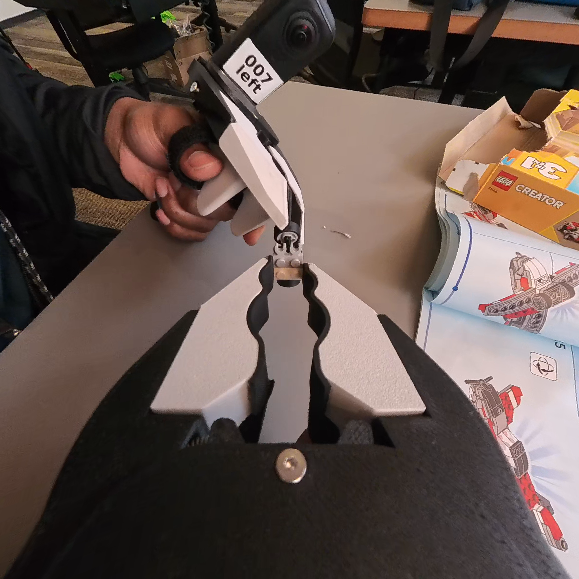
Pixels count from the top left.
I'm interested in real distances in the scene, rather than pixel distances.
The direct distance between pixel (376, 293) and pixel (421, 287) works out to 3.9cm.
Between pixel (216, 86) and pixel (12, 34), the more distant from the lens is pixel (12, 34).
In the real scene, pixel (12, 34) and pixel (38, 400) are separated by 488.9cm, point to point.
As for pixel (376, 293) and pixel (312, 391), the farther away is pixel (376, 293).
From where the picture was taken, pixel (38, 400) is about 18.5cm away.
The distance from the camera to pixel (421, 287) comes out to 22.2cm.
The actual distance between pixel (216, 86) and pixel (312, 391) is close to 20.2cm.
